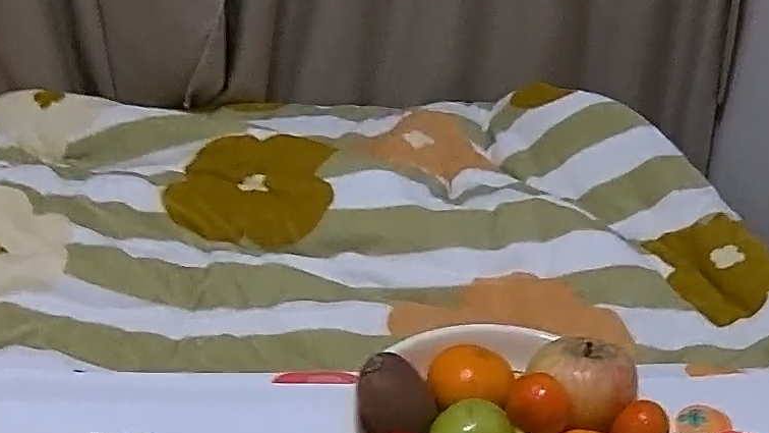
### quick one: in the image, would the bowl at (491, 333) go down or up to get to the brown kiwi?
Down

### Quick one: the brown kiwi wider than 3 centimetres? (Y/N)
Y

